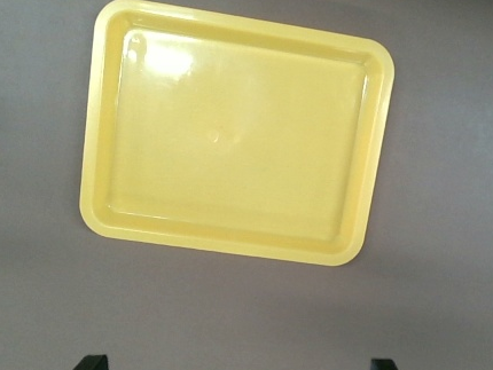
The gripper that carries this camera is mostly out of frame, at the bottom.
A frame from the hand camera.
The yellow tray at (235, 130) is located 39.6 centimetres from the end effector's fingertips.
